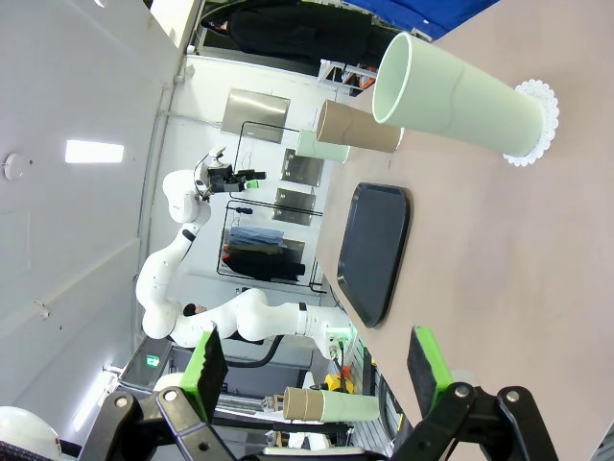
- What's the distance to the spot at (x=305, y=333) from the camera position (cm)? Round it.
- About 113 centimeters.
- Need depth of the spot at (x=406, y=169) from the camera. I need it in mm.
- About 609 millimeters.
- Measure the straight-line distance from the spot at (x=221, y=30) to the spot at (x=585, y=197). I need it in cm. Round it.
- About 275 centimeters.
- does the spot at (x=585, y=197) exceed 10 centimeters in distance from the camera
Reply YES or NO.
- YES.
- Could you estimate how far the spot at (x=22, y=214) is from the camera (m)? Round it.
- About 1.66 meters.
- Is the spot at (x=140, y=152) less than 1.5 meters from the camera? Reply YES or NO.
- NO.
